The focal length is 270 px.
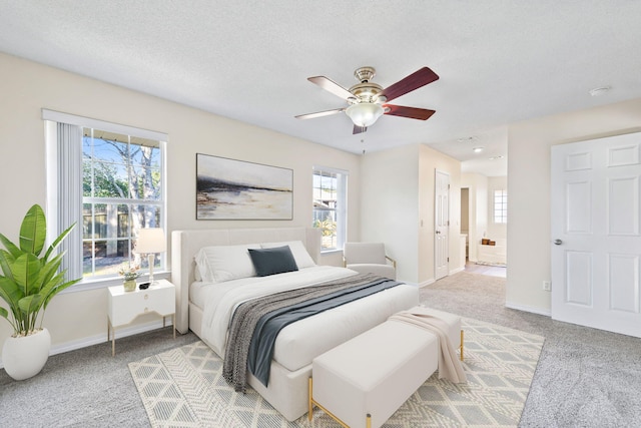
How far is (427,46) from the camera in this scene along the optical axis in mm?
2098

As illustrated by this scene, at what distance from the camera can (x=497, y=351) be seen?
262cm

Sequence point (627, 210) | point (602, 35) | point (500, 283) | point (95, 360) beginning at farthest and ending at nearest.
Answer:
1. point (500, 283)
2. point (627, 210)
3. point (95, 360)
4. point (602, 35)

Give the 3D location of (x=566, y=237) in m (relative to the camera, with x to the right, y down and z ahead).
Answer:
(3.14, 0.29, 3.41)

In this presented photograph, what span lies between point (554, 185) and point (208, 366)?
453 centimetres

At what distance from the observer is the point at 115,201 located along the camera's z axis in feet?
9.53

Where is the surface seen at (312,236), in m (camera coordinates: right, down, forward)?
(-0.12, 0.36, 4.42)

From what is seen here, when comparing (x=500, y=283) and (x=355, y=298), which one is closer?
(x=355, y=298)

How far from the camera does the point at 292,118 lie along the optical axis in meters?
3.70

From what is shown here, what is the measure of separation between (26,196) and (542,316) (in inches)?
233

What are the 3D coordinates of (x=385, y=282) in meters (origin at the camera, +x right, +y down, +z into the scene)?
(0.74, 0.78, 3.05)

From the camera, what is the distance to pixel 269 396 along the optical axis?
184 cm

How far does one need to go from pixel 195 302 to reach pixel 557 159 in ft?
15.7

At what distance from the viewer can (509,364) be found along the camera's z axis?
2.38 metres

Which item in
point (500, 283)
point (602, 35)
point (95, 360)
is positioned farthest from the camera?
point (500, 283)

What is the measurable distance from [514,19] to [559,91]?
1621 mm

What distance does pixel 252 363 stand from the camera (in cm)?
192

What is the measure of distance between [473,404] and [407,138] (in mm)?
3829

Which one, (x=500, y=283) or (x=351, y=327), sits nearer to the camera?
(x=351, y=327)

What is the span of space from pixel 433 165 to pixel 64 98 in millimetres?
5454

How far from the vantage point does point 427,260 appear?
518 cm

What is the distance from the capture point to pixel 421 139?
4.68m
